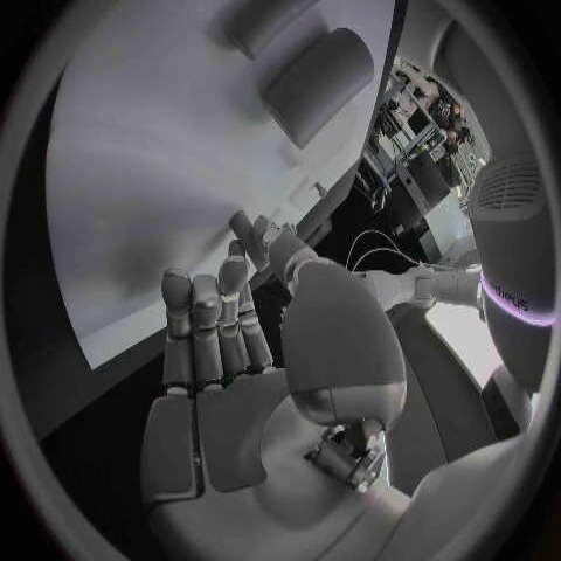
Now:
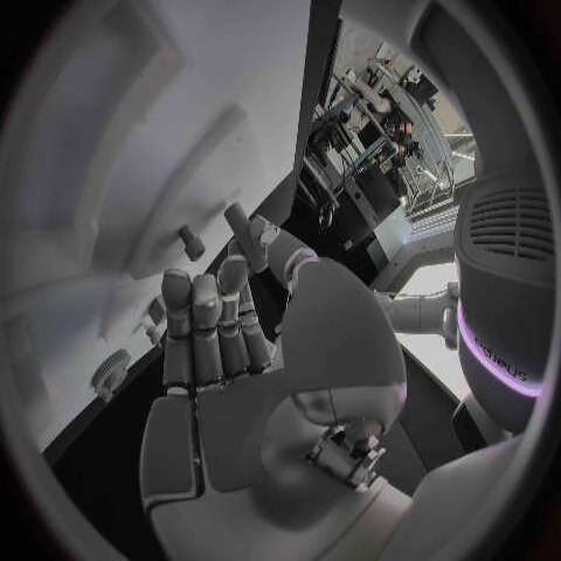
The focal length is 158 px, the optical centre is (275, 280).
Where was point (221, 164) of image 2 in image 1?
[336, 155]
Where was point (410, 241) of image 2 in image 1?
[464, 236]
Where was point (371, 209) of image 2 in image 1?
[421, 195]
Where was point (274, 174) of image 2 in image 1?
[349, 161]
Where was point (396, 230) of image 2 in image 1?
[450, 223]
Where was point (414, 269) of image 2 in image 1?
[466, 265]
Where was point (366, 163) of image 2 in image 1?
[416, 149]
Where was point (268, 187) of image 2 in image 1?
[344, 169]
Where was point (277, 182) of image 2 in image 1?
[349, 166]
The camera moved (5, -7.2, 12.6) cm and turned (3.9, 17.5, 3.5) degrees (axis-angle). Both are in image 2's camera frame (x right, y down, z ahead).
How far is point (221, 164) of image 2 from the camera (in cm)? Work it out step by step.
Same point in image 1: (336, 155)
Lens distortion: too large to triangulate
Depth by eye ≈ 8.5 cm
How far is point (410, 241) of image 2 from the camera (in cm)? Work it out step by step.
Same point in image 1: (464, 236)
Lens distortion: too large to triangulate
Depth by eye ≈ 241.4 cm
